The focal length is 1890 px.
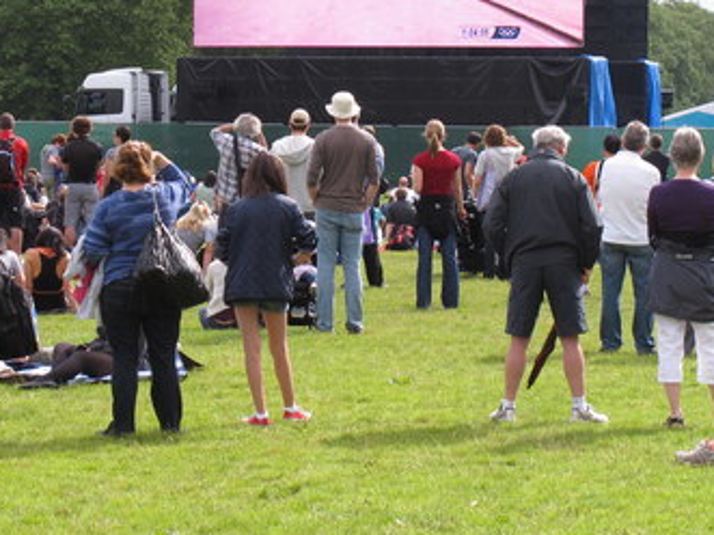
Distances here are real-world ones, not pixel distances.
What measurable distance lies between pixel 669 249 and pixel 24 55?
54225 mm

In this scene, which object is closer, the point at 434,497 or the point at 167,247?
the point at 434,497

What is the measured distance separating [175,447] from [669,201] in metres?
3.12

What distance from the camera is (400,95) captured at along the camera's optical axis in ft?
111

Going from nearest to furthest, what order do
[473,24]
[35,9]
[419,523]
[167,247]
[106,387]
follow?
[419,523] → [167,247] → [106,387] → [473,24] → [35,9]

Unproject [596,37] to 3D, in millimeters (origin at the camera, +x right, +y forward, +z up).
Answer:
(4449, 34917, 4266)

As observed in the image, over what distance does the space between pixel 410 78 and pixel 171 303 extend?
23.5m

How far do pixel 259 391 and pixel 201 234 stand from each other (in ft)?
20.6

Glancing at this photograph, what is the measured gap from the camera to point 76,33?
6268 cm

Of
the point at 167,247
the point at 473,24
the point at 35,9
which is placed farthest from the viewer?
the point at 35,9

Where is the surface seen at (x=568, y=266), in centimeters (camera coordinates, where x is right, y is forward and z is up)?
(123, 1098, 1)

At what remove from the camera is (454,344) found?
15610 millimetres

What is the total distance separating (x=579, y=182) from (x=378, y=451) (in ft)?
6.51

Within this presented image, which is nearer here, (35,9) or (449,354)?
(449,354)

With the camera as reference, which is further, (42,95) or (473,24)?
(42,95)

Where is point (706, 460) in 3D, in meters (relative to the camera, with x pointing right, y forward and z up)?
(1.79, 9.73, -0.99)

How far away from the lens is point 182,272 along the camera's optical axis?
417 inches

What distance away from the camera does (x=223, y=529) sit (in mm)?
8404

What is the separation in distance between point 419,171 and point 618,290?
3.57 m

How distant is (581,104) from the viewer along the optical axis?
33.5 m

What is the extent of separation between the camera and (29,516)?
873 cm

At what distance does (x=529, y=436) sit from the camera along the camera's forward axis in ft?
35.3

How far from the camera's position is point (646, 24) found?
35220 mm
